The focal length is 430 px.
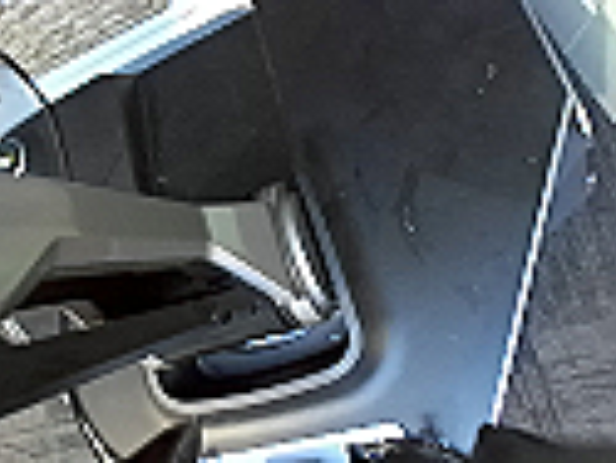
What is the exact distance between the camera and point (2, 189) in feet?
0.426

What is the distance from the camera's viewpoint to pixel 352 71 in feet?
1.423

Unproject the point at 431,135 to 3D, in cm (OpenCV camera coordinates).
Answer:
(11.1, -8.7, 40.4)

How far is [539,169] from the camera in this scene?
1.233ft

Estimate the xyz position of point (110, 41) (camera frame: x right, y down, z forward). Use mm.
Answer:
(-348, -336, 732)

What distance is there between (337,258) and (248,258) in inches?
4.57

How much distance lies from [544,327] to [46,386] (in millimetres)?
679

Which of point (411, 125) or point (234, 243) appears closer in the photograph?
point (234, 243)

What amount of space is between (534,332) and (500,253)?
1.161ft

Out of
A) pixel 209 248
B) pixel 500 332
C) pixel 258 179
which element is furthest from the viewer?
pixel 258 179

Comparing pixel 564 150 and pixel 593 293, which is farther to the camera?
pixel 593 293

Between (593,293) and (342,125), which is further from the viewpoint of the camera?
(593,293)

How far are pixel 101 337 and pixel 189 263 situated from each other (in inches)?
3.64

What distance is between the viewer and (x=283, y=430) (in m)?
0.398

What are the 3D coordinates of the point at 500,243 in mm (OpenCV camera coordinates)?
(159, 10, 375)

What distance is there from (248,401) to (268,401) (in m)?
0.021

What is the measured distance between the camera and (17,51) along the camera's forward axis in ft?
2.203

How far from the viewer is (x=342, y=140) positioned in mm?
425

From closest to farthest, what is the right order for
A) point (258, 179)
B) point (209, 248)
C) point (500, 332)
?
1. point (209, 248)
2. point (500, 332)
3. point (258, 179)

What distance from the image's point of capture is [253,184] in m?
0.471

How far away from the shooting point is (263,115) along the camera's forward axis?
48.7cm

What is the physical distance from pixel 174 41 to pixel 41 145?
0.311m

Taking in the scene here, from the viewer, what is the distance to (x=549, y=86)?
38.3 cm
